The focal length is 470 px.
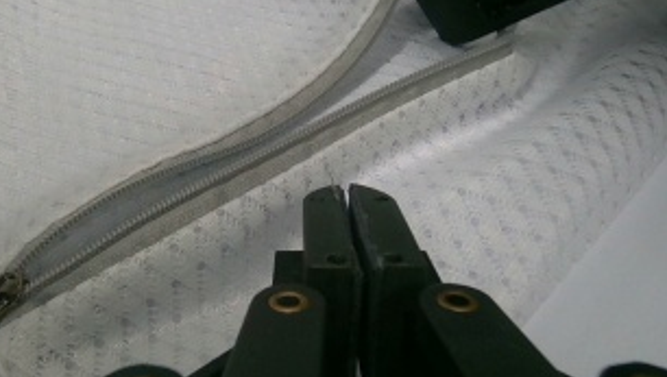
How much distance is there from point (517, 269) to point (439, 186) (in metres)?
0.02

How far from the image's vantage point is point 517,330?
0.207ft

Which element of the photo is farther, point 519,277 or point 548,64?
point 548,64

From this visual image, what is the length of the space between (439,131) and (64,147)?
92mm

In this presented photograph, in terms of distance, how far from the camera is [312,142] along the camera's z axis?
0.342ft

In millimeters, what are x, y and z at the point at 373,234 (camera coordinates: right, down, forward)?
(7, 8, 80)

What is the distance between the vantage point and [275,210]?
0.322 ft

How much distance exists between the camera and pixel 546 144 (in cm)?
11.8

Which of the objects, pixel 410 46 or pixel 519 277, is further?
pixel 410 46

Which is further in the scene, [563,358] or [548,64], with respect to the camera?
[548,64]

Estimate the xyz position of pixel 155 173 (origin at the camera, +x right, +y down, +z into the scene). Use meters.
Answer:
(-0.038, -0.003, 0.098)

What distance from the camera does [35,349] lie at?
7.7 cm

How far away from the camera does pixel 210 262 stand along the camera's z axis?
0.298 ft

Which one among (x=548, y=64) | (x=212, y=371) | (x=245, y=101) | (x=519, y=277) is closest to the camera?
(x=212, y=371)

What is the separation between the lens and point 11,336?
78 mm

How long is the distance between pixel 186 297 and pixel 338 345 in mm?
32

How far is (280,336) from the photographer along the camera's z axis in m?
0.06

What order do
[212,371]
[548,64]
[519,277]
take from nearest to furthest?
1. [212,371]
2. [519,277]
3. [548,64]

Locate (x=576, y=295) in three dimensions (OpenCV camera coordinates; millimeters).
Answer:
(62, 28, 126)

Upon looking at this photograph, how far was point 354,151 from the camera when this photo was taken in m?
0.11

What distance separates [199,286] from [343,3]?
0.11 m

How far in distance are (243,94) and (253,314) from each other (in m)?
0.08

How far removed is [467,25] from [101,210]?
0.363 ft
